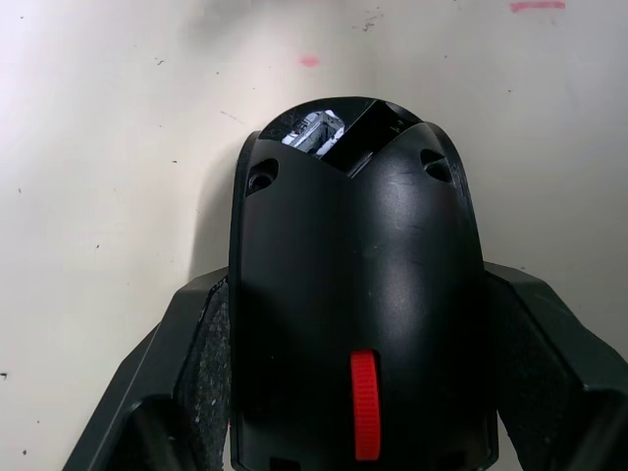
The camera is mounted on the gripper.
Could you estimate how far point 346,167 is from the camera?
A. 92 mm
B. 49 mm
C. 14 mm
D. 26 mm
A
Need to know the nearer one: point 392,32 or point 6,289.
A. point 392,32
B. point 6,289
B
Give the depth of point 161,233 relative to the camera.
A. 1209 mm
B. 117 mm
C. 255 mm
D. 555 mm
B
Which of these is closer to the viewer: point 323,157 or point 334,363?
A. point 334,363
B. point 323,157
A
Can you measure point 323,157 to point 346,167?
6 mm.
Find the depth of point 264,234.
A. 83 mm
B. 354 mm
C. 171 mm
A
